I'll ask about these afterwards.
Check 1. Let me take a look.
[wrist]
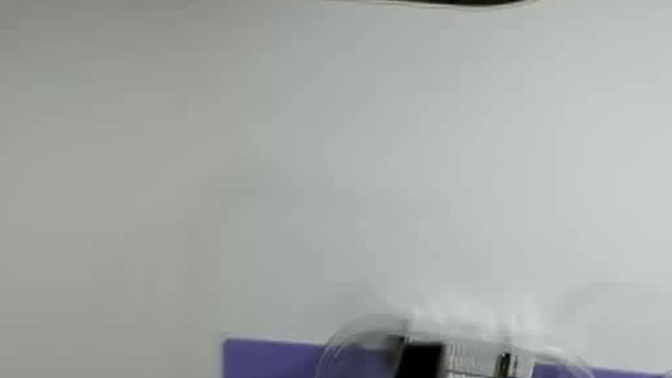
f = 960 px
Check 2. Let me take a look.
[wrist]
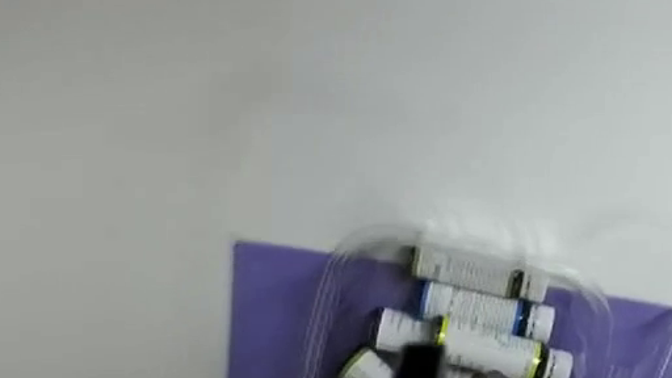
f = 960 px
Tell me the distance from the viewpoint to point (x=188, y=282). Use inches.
23.3 inches.

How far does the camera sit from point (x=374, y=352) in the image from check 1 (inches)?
22.3 inches.

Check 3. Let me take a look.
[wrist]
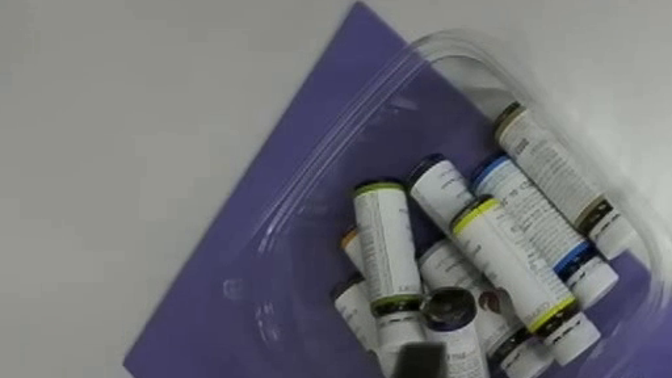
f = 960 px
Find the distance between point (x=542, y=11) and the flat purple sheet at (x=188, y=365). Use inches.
11.2 inches.

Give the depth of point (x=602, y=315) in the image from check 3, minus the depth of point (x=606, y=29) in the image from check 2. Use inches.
-3.2 inches.

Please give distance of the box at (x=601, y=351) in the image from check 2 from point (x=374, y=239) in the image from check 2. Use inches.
5.8 inches.

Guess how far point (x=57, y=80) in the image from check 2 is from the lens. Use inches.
22.6 inches.

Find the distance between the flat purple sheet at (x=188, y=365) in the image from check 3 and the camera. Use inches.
22.2 inches.

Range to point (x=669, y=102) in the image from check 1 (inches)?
20.1 inches.

